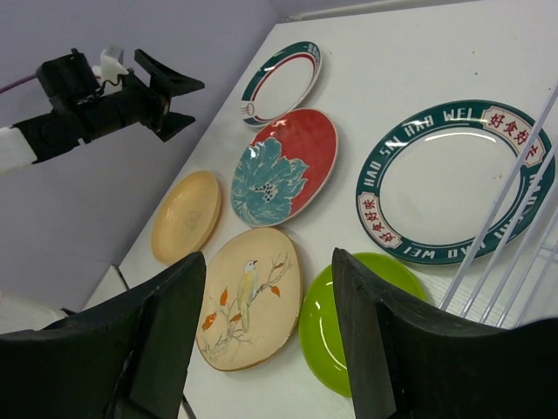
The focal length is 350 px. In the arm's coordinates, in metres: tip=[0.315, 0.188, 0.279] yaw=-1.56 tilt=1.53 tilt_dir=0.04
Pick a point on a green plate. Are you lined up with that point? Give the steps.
Green plate: at (318, 326)
Where the gripper would land if it went straight down: (441, 364)
Error right in the picture ≈ -0.124 m
Error up in the picture ≈ 0.059 m
Picture right, in the arm's axes = (cos(yaw), sin(yaw)) = (cos(-1.56), sin(-1.56)) = (0.011, -1.000)
Picture up, in the arm's axes = (-sin(yaw), cos(yaw)) = (1.000, 0.011)
Move = error right × picture right + error up × picture up = -0.124 × (0.011, -1.000) + 0.059 × (1.000, 0.011) = (0.058, 0.125) m
Target = tip + move = (0.315, 0.188) + (0.058, 0.125) = (0.373, 0.313) m
Length of the move = √(0.058² + 0.125²) = 0.138 m
Lined up (within 0.02 m)? 0.138 ≥ 0.02, so no
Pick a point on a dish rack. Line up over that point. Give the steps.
Dish rack: at (521, 294)
Where the gripper would land if it went straight down: (441, 364)
Error right in the picture ≈ 0.081 m
Error up in the picture ≈ 0.046 m
Picture right, in the arm's axes = (cos(yaw), sin(yaw)) = (cos(-1.56), sin(-1.56)) = (0.011, -1.000)
Picture up, in the arm's axes = (-sin(yaw), cos(yaw)) = (1.000, 0.011)
Move = error right × picture right + error up × picture up = 0.081 × (0.011, -1.000) + 0.046 × (1.000, 0.011) = (0.047, -0.080) m
Target = tip + move = (0.315, 0.188) + (0.047, -0.080) = (0.362, 0.108) m
Length of the move = √(0.047² + (-0.080)²) = 0.093 m
Lined up already (within 0.02 m)? 0.093 ≥ 0.02, so no
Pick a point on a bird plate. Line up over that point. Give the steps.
Bird plate: at (253, 297)
Where the gripper would land if it went straight down: (441, 364)
Error right in the picture ≈ -0.228 m
Error up in the picture ≈ 0.122 m
Picture right, in the arm's axes = (cos(yaw), sin(yaw)) = (cos(-1.56), sin(-1.56)) = (0.011, -1.000)
Picture up, in the arm's axes = (-sin(yaw), cos(yaw)) = (1.000, 0.011)
Move = error right × picture right + error up × picture up = -0.228 × (0.011, -1.000) + 0.122 × (1.000, 0.011) = (0.119, 0.229) m
Target = tip + move = (0.315, 0.188) + (0.119, 0.229) = (0.434, 0.417) m
Length of the move = √(0.119² + 0.229²) = 0.258 m
Lined up already (within 0.02 m)? 0.258 ≥ 0.02, so no
